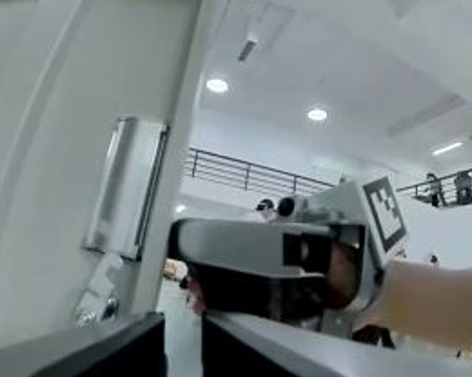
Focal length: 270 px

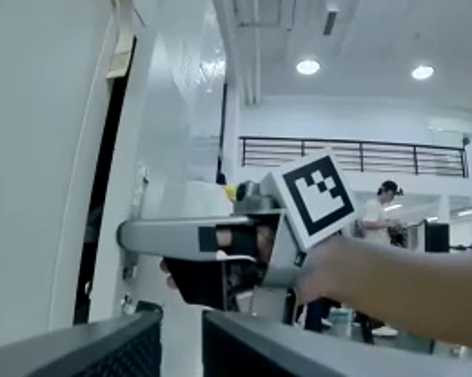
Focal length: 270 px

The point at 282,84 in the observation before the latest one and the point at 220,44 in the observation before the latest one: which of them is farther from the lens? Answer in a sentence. That's the point at 282,84 in the observation before the latest one.
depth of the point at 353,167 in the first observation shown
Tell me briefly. Close to 6.82 metres.
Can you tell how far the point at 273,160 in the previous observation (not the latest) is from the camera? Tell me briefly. Estimated at 6.47 metres.
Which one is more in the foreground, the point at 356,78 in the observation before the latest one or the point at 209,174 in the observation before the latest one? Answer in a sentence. That would be the point at 356,78 in the observation before the latest one.
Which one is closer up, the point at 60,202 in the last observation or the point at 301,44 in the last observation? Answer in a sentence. The closer one is the point at 60,202 in the last observation.
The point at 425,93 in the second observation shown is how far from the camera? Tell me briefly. Around 5.44 metres.
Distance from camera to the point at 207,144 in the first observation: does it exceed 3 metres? Yes.
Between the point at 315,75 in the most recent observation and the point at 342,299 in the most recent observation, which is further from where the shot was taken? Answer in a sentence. The point at 315,75 in the most recent observation is the more distant one.
